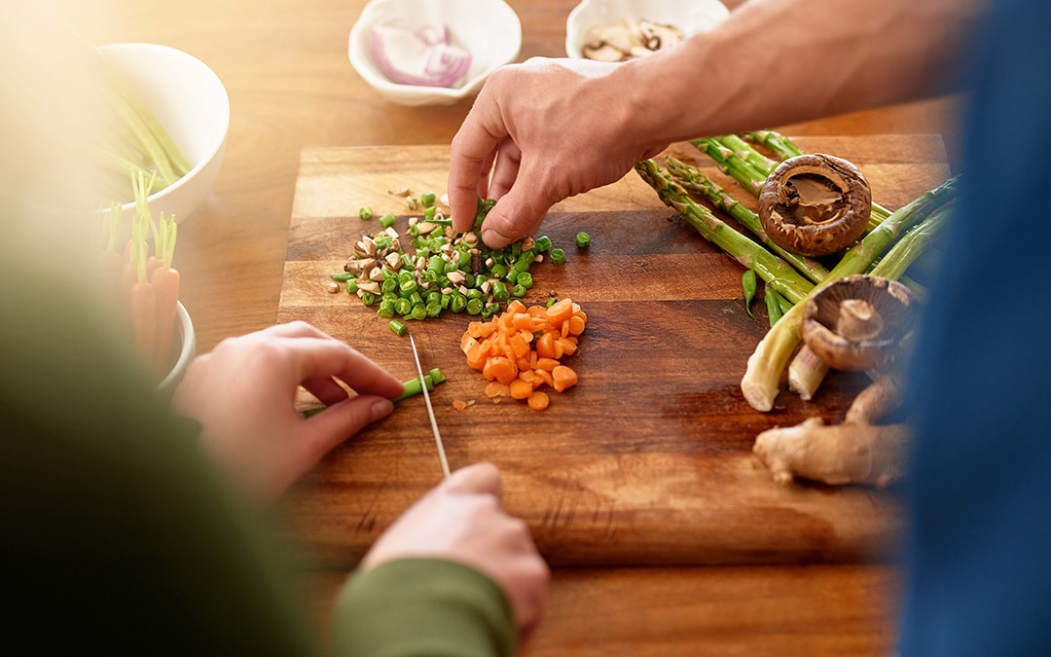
- breadth of the mushroom cap at (x=857, y=322) (millimeters): 63
- object length the pile of chopped vegetable at (x=437, y=268) (millimeters): 142
